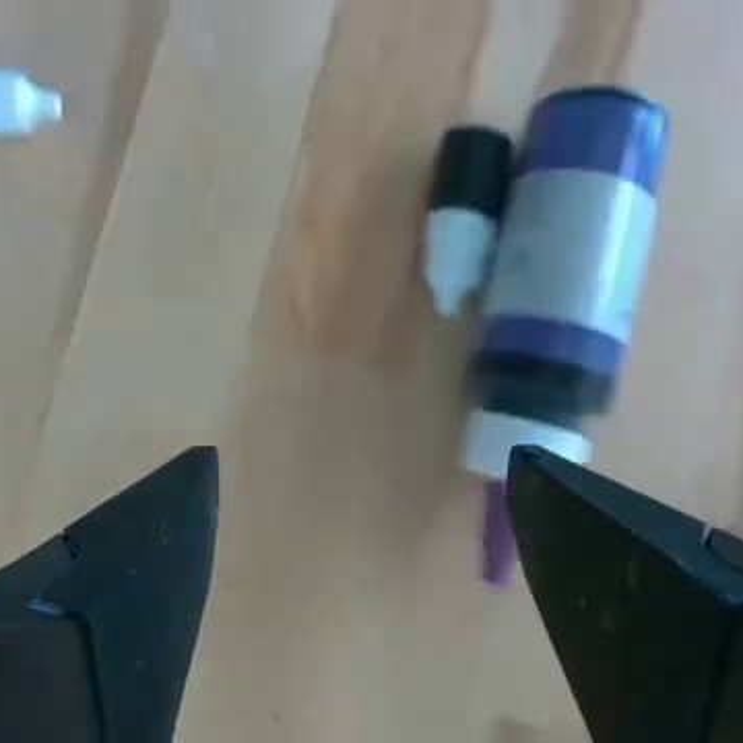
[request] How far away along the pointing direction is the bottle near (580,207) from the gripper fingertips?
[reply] about 0.071 meters
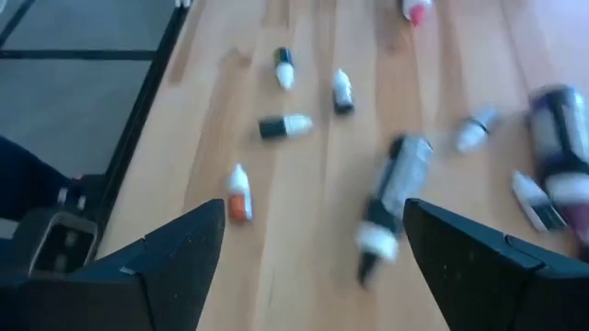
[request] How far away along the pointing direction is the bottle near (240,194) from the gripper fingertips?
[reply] about 0.130 meters
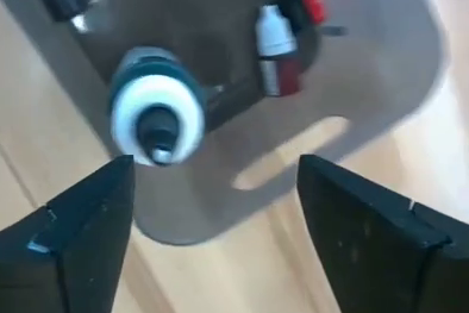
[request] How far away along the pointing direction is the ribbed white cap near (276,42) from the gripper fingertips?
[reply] about 0.107 meters
